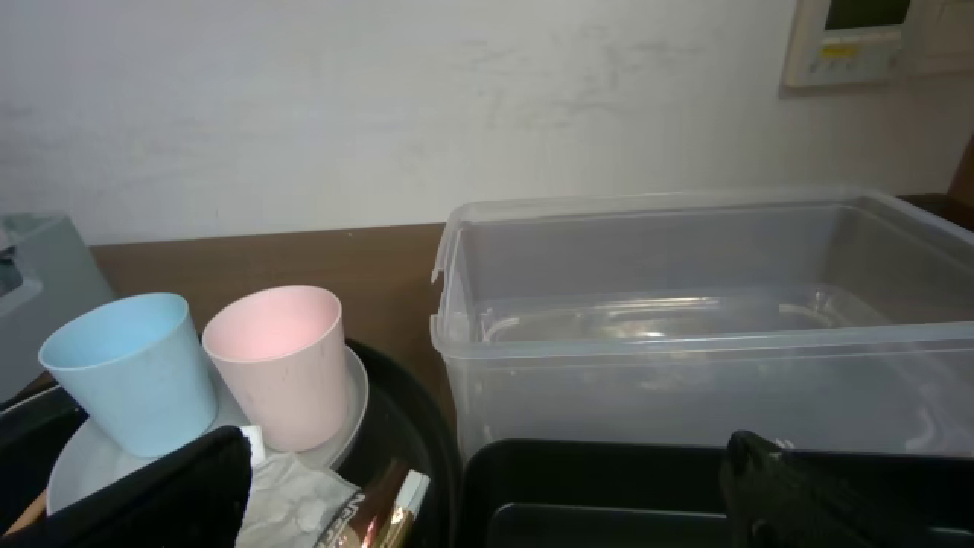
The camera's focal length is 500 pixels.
the blue cup sideways correction	19.7 cm to the left
the plate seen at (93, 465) sideways correction	24.2 cm to the left
axial distance tip to the blue cup	14.8 cm
